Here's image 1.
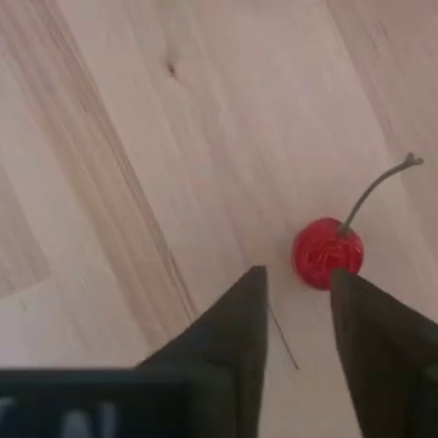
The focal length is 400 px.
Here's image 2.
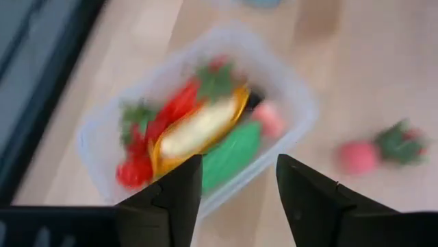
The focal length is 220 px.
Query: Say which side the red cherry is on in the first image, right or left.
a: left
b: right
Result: b
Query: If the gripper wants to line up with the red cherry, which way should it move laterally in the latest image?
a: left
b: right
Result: a
